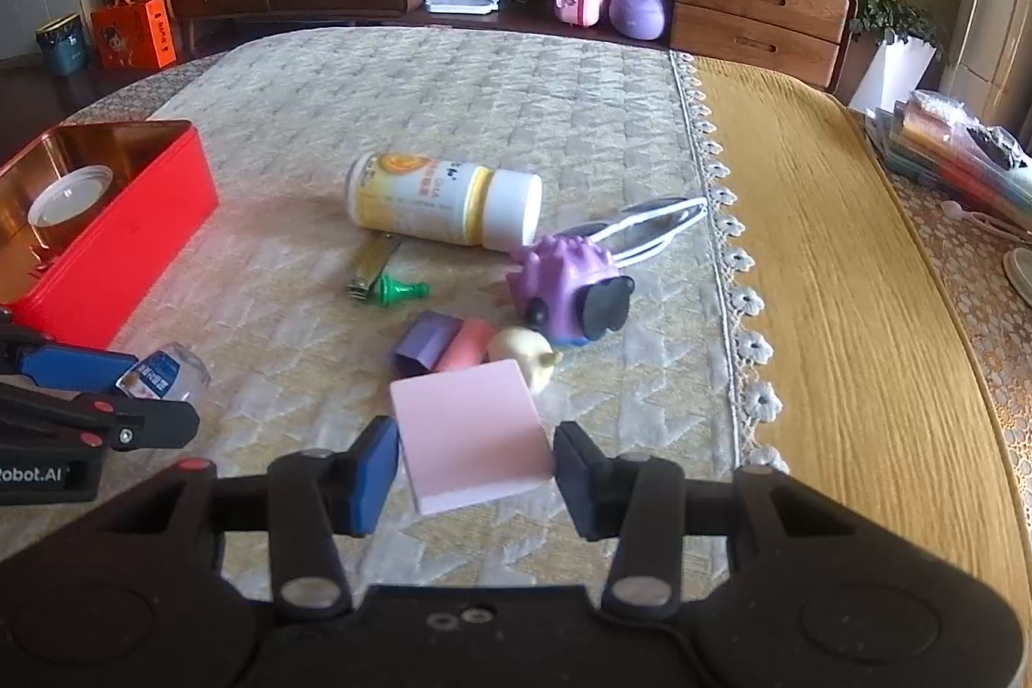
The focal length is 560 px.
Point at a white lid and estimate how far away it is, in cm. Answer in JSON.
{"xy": [513, 195], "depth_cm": 28.4}
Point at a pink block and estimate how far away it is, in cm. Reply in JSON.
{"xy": [471, 430], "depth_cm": 14.4}
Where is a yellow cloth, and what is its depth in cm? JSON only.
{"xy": [890, 423], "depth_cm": 22.4}
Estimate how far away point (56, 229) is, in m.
0.304
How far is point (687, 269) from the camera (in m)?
0.305
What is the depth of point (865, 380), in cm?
24.4
